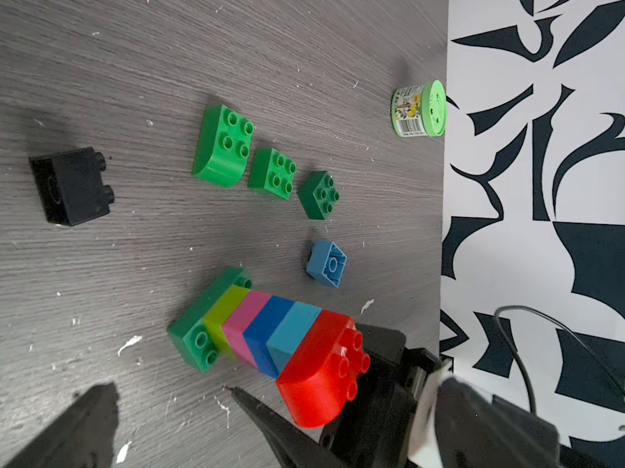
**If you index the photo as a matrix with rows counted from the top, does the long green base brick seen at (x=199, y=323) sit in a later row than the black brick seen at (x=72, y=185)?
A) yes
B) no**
A

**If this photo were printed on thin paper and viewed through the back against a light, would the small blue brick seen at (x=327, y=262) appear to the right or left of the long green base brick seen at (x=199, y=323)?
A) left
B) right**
A

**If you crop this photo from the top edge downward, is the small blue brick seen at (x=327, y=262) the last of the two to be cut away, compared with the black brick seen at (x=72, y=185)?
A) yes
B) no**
A

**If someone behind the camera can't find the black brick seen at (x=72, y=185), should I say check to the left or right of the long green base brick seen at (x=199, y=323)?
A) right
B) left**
B

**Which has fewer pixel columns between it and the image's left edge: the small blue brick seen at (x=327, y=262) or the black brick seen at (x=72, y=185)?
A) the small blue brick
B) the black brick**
B

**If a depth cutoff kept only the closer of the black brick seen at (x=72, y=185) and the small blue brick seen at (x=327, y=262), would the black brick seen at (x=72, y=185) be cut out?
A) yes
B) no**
B

